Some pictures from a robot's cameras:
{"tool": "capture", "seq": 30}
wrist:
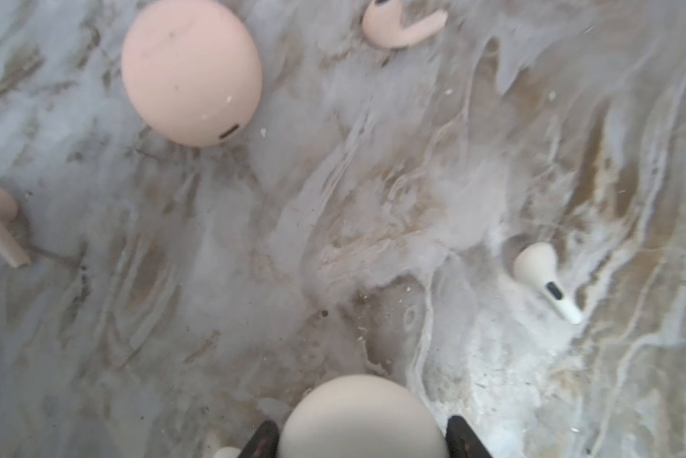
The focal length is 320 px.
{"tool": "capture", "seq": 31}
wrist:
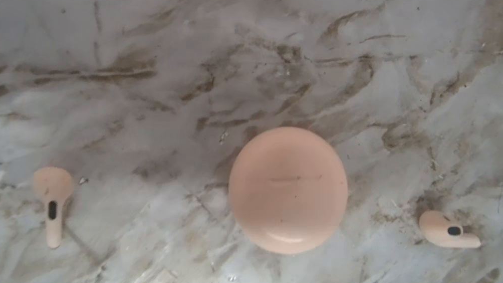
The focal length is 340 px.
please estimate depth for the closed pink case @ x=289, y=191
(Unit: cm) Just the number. 13.6
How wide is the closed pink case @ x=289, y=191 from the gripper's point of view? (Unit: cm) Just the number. 4.8
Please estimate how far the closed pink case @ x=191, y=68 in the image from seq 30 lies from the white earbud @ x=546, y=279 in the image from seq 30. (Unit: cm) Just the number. 14.2
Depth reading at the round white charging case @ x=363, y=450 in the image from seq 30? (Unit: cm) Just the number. 7.9
